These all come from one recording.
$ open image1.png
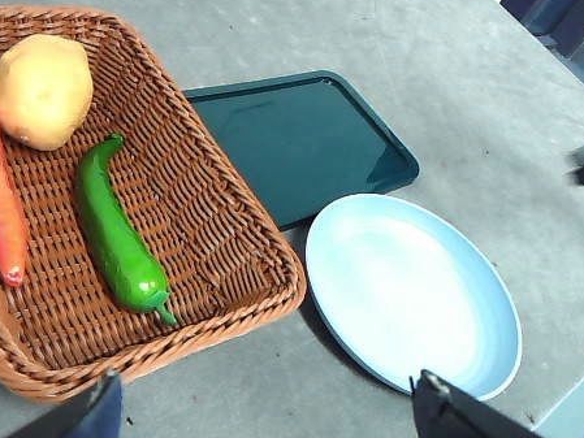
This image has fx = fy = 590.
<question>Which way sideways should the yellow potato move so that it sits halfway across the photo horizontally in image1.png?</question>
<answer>Right.</answer>
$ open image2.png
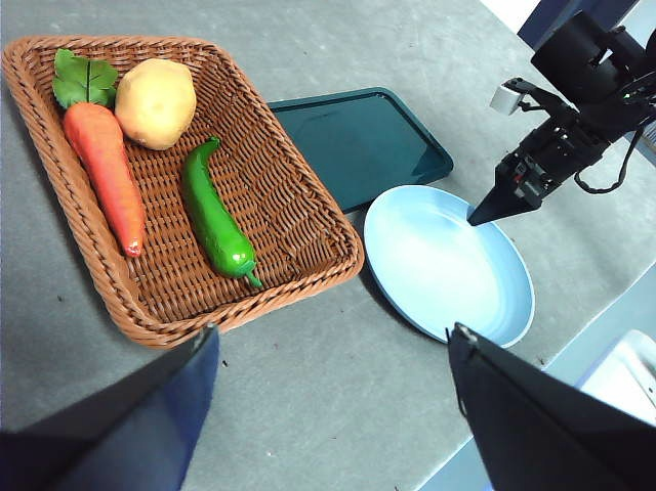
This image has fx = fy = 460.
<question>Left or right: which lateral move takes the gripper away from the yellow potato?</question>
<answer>Right.</answer>
